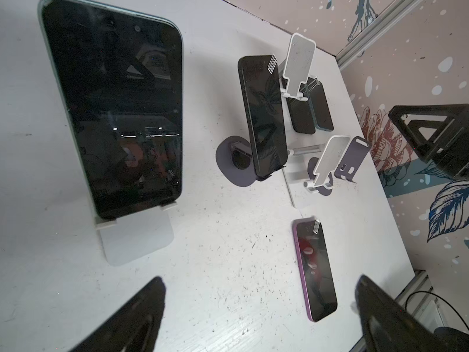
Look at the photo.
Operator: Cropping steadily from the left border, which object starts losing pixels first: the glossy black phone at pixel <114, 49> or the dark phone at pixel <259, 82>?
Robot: The glossy black phone
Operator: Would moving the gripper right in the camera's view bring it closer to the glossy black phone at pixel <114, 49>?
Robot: No
